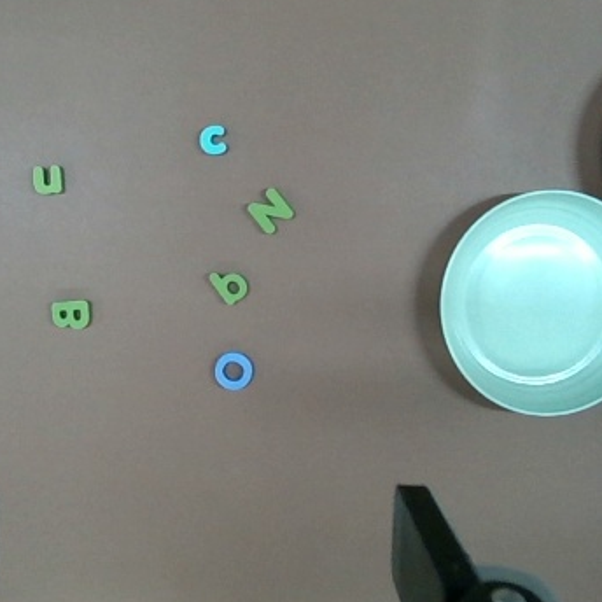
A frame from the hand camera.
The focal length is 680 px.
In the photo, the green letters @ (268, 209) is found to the right of the gripper.
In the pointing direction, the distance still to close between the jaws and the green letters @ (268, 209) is 43.3 centimeters.
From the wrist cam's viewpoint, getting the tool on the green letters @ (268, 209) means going up.
